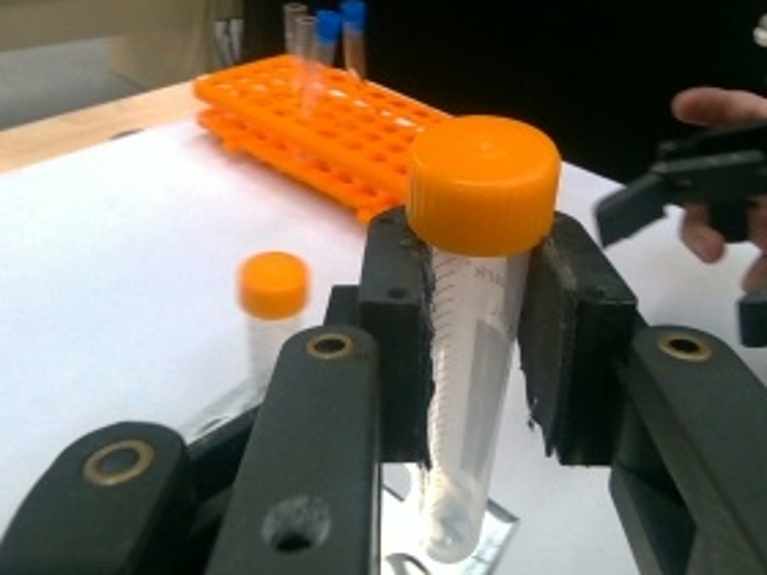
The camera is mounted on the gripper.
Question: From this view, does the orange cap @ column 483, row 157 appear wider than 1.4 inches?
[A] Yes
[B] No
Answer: B

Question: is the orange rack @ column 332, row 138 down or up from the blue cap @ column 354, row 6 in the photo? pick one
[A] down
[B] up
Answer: A

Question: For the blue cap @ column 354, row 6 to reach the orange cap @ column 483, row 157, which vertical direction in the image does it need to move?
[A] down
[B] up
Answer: A

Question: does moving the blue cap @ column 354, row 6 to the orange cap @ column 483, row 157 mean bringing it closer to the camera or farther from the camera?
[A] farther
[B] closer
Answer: B

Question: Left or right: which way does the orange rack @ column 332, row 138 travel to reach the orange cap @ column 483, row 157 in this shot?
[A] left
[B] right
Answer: B

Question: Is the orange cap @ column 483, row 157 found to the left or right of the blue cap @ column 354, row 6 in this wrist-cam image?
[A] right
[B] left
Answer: A

